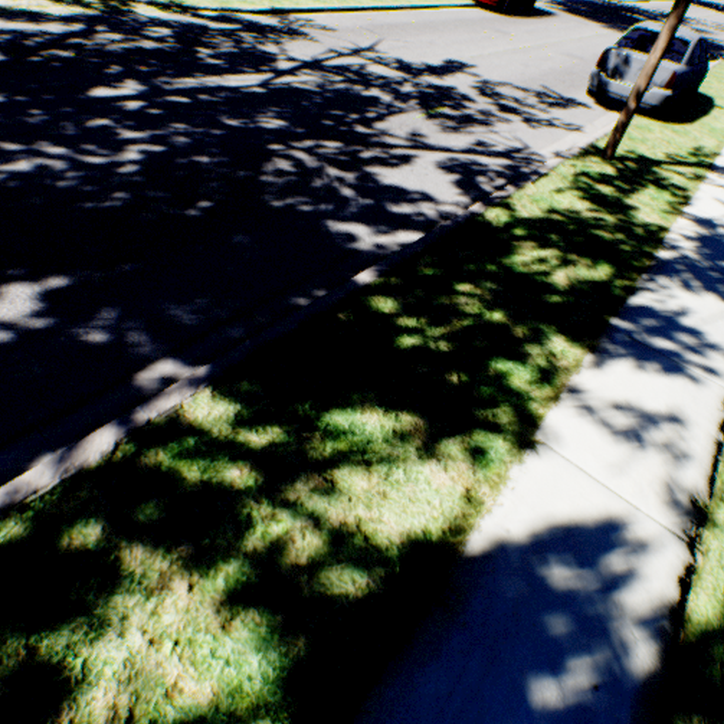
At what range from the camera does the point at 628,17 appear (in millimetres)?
23359

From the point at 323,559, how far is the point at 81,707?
3.72 feet

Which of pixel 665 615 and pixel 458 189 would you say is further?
pixel 458 189

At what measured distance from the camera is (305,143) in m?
6.40

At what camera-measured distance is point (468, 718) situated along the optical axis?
2218 mm

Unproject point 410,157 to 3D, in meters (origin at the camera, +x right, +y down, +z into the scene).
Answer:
(0.74, -3.05, 6.59)

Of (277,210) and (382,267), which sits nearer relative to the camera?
(382,267)

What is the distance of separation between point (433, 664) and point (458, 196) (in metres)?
5.26

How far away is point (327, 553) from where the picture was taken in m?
2.63

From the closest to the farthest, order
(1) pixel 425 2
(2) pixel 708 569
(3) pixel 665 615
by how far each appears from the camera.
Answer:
1. (3) pixel 665 615
2. (2) pixel 708 569
3. (1) pixel 425 2

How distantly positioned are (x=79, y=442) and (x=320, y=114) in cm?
628

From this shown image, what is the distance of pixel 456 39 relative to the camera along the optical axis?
1268 centimetres

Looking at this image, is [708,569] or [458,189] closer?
[708,569]

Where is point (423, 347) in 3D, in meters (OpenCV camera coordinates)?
(0.52, -0.13, 3.79)

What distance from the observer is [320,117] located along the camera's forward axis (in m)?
7.13

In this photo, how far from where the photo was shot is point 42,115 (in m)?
5.87

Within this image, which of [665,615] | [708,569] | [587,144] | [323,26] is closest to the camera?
[665,615]

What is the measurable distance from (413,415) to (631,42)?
11.1 metres

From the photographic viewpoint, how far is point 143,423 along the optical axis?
9.96 feet

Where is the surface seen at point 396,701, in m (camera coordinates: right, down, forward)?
(0.17, 1.55, 2.24)

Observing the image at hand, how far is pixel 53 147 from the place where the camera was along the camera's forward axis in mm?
5385

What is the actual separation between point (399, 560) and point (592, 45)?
19919mm

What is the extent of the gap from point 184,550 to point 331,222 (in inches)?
144
